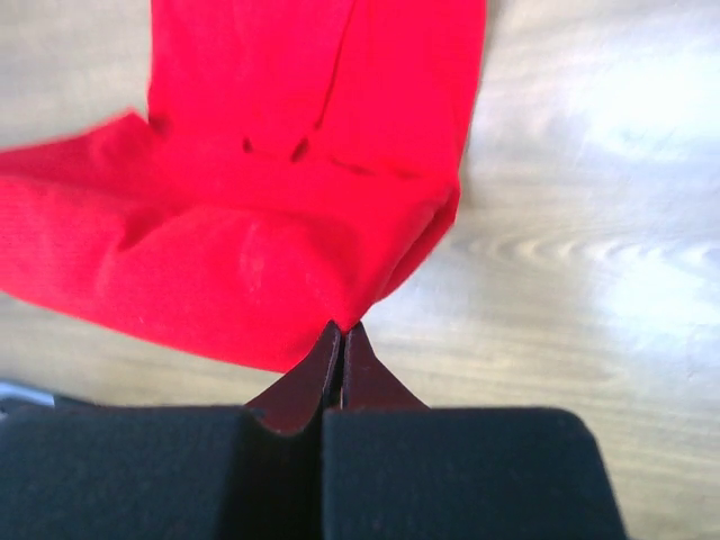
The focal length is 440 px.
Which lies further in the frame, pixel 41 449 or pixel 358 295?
pixel 358 295

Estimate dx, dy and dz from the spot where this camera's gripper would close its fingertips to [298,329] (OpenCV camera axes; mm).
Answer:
(-17, 1, 8)

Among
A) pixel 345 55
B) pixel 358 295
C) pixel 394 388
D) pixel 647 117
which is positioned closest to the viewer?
pixel 394 388

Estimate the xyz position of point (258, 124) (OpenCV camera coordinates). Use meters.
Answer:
(-0.073, -0.102, 0.304)

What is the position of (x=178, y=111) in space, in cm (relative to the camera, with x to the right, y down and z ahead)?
(-13.9, -12.1, 33.0)

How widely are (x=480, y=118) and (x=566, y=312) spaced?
128 millimetres

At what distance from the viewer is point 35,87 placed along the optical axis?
387 mm

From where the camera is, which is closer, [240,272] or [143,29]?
[240,272]

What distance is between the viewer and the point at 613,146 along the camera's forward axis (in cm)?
24.1

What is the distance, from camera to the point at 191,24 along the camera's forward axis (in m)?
0.311

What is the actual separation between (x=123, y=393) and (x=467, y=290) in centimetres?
35.8

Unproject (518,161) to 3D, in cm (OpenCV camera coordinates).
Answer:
(9.2, -6.6, 26.0)

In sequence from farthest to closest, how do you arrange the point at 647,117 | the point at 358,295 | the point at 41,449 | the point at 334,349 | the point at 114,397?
the point at 114,397 > the point at 647,117 > the point at 358,295 > the point at 334,349 > the point at 41,449

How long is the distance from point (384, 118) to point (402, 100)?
1.5 centimetres

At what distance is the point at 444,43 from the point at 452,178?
77mm

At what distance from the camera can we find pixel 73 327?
44.1cm

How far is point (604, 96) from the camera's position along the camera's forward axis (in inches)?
9.34

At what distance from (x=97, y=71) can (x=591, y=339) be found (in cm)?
42.2

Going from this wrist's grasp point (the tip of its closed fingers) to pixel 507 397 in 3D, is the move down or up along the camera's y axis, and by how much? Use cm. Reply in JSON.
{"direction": "down", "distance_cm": 6.4}

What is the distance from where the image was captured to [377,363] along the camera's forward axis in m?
0.105

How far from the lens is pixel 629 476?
0.277 meters

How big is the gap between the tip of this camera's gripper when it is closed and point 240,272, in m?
0.049

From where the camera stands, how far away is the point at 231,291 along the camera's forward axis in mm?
167

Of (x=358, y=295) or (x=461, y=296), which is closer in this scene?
(x=358, y=295)

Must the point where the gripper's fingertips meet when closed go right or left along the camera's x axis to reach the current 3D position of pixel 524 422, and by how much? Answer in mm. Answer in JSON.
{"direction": "right", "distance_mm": 18}

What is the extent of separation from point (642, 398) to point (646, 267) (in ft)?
0.267

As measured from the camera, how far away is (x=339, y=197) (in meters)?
0.259
